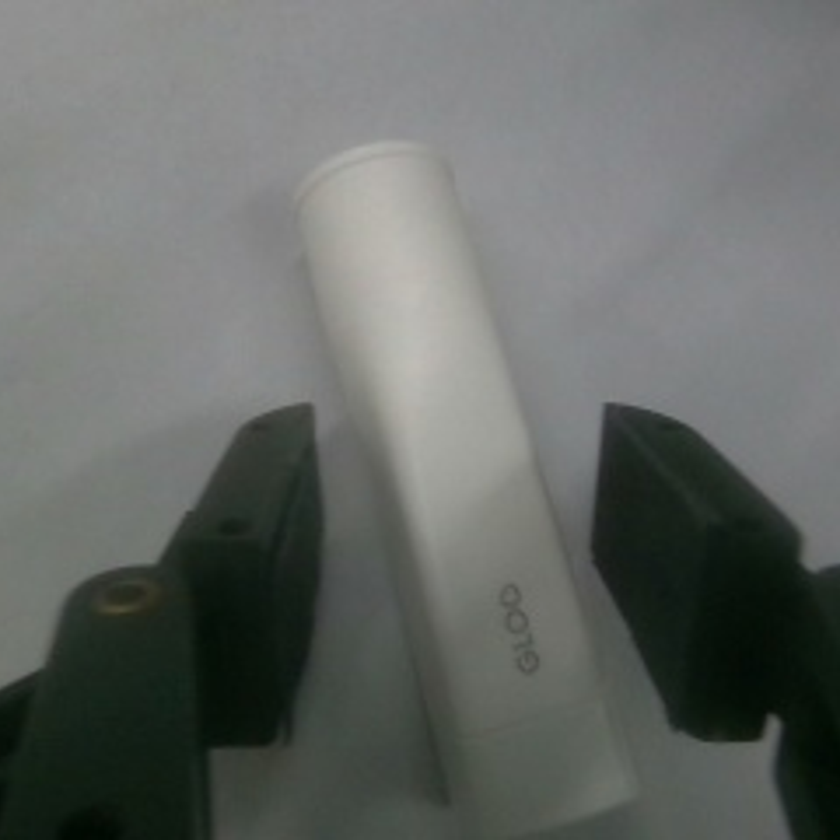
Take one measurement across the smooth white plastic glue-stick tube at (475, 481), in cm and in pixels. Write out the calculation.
Real size ~ 1.8 cm
Opposite edges: (397, 503), (535, 465)
Size in pixels = sqrt((535 - 397)**2 + (503 - 465)**2) = 143 px
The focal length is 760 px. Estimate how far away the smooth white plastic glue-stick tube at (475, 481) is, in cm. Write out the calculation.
Distance = focal length * real size / size in pixels = 760 * 1.8 / 143 = 9.6 cm
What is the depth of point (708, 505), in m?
0.073
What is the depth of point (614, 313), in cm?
13.1
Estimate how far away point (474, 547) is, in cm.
9.3
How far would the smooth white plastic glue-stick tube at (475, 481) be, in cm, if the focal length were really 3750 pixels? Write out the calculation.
Distance = focal length * real size / size in pixels = 3750 * 1.8 / 143 = 47.2 cm
